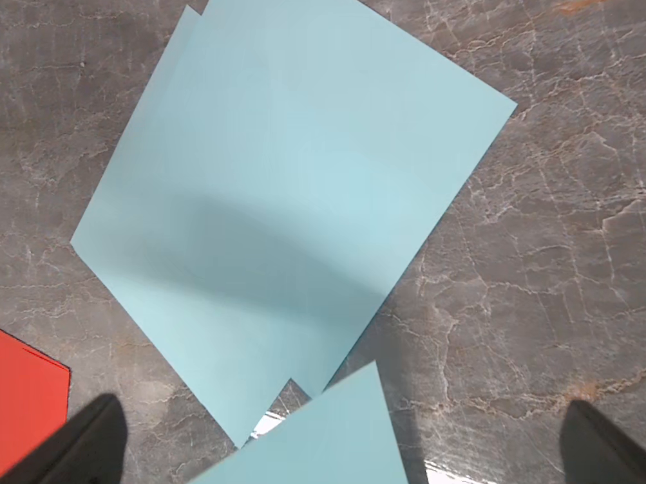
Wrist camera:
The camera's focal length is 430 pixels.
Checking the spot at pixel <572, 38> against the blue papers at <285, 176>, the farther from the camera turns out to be the blue papers at <285, 176>.
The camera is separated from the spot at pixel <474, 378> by 227 millimeters.
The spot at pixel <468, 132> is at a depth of 211 millimeters.
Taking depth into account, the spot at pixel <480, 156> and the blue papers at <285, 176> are 110 millimeters apart.
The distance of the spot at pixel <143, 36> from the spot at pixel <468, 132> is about 227 millimeters.
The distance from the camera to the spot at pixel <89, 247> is 331 millimeters.
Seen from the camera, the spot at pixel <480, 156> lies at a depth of 210 millimeters.
